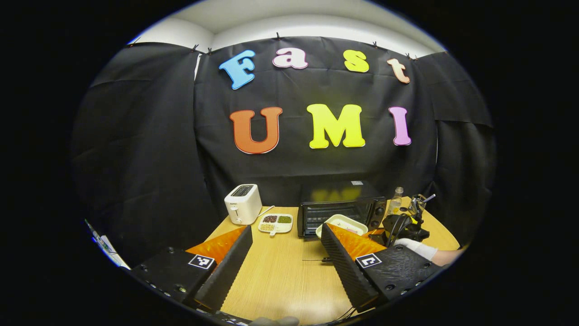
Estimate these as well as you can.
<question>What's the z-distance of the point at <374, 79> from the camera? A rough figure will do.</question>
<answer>Depth: 65 centimetres.</answer>
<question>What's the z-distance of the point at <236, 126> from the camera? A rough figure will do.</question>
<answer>Depth: 76 centimetres.</answer>
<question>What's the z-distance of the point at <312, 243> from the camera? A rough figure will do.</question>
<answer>Depth: 46 centimetres.</answer>
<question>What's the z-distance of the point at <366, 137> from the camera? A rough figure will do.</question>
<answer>Depth: 74 centimetres.</answer>
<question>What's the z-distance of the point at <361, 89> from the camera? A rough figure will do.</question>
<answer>Depth: 68 centimetres.</answer>
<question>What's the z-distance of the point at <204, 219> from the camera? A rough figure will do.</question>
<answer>Depth: 74 centimetres.</answer>
